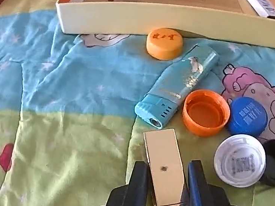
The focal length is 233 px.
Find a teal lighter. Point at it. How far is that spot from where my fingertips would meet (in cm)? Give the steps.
Where the fingertips would meet: pixel (169, 169), depth ≈ 13.1 cm
Teal lighter: pixel (178, 87), depth ≈ 15.8 cm
Ahead = object depth − fingertip depth = 15.8 − 13.1 = 2.7 cm
Right of the fingertips ≈ 0.6 cm
Down from the fingertips ≈ -4.9 cm
Total distance = √(ahead² + right² + down²) = √(2.7² + 0.6² + (-4.9)²) = 5.6 cm
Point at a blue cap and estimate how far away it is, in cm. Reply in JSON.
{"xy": [247, 115], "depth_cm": 14.8}
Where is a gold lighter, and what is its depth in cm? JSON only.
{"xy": [164, 174], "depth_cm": 11.2}
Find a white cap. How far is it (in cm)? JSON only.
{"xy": [240, 160], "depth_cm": 12.7}
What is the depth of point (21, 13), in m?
0.205
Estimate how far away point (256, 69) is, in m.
0.191
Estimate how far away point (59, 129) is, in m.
0.140
